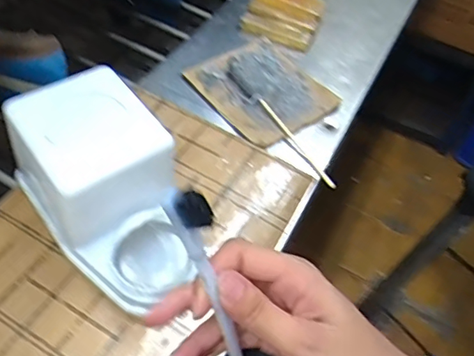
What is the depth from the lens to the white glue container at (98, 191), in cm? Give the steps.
Edges: (47, 85), (177, 287)
Real size parallel to the image plane ≈ 19.8 cm
Size in the image = √((177 − 47)² + (287 − 85)²) = 240 px
Focal length ≈ 510 px
Depth = focal length × real size ÷ size in the image = 510 × 19.8 ÷ 240 = 42.1 cm
